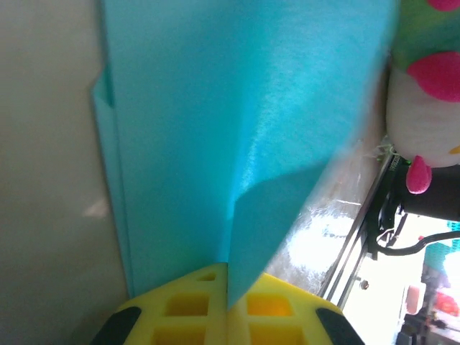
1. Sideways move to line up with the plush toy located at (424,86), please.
145 mm right
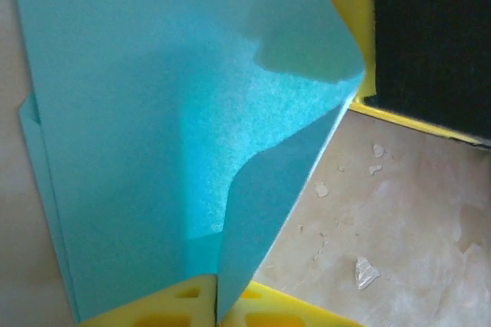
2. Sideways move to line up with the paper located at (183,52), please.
12 mm left
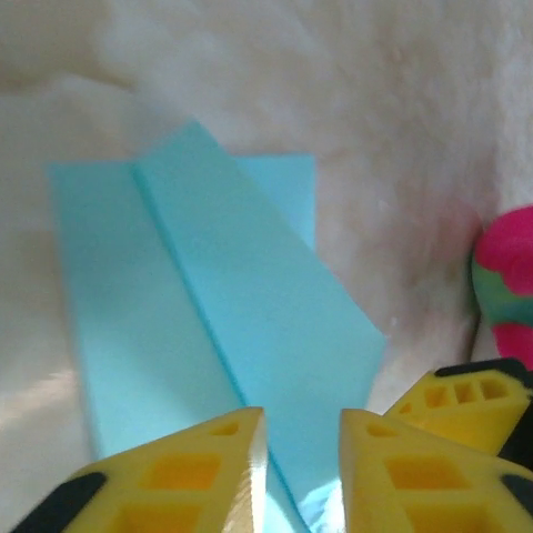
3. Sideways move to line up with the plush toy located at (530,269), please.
148 mm right
